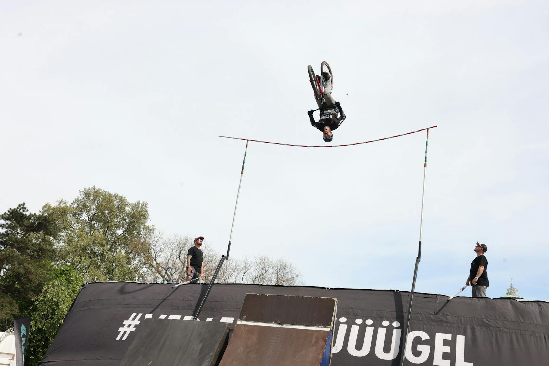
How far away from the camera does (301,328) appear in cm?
564

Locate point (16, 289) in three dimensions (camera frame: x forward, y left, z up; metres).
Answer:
(24.66, 13.62, -5.59)

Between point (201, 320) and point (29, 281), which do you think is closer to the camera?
point (201, 320)

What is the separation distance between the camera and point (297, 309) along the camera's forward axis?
5.88m

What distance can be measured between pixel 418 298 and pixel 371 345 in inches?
40.7

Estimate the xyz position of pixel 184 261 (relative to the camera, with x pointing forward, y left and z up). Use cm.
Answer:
(3086, 591, -518)

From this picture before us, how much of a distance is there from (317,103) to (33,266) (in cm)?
2083

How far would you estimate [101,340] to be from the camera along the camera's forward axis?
8094 millimetres

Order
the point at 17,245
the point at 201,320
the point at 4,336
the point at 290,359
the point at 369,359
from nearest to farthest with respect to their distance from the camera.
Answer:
1. the point at 290,359
2. the point at 369,359
3. the point at 201,320
4. the point at 4,336
5. the point at 17,245

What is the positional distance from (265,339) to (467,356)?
2761 mm

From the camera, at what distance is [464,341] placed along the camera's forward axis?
636cm

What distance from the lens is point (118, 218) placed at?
34031mm

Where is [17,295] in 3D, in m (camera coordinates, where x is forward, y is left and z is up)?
(24.88, 13.69, -5.98)

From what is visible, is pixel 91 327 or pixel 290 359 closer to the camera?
pixel 290 359

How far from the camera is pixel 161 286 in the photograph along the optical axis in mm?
8859

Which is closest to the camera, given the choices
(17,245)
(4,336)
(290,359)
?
(290,359)

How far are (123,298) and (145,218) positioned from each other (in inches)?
1047

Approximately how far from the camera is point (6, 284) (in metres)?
24.7

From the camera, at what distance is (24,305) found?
2631 cm

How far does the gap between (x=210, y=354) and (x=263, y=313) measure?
0.89m

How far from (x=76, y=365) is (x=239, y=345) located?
393 centimetres

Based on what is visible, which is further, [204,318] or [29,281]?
[29,281]

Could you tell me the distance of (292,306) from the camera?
19.5ft
